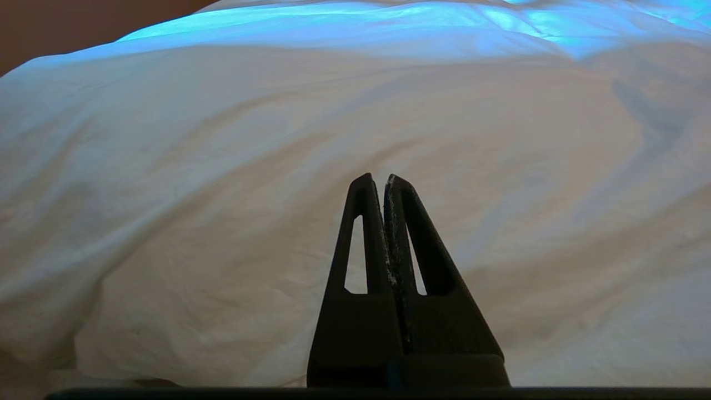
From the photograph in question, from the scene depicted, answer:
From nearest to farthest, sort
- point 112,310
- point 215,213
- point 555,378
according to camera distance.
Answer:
point 555,378, point 215,213, point 112,310

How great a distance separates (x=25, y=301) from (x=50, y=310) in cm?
3.1

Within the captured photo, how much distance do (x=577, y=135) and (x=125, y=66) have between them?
1.767ft

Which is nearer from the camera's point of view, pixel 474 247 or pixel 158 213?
pixel 474 247

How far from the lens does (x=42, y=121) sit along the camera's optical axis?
415 mm

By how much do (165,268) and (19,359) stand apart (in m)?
0.32

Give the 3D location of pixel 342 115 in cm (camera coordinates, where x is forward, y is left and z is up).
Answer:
(37.2, 1.5, 8.7)

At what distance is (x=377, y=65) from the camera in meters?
0.48

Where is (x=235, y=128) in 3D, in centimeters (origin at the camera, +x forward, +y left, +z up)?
(38.0, 12.9, 7.4)

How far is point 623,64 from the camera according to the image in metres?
0.52

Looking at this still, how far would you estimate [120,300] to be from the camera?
14.62 inches

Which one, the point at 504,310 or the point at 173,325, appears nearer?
the point at 504,310

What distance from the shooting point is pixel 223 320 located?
1.184 ft

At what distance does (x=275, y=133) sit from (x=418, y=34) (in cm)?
40.2

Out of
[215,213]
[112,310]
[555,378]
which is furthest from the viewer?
[112,310]

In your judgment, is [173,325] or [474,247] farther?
[173,325]

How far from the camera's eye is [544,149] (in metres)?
0.34

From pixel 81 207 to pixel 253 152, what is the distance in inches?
7.82

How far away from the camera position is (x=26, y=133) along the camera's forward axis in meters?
0.41

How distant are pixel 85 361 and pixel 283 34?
1.728 feet

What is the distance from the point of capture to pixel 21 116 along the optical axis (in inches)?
16.71

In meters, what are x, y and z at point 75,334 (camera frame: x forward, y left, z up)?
(0.427, 0.342, -0.166)

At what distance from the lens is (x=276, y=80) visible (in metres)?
0.43
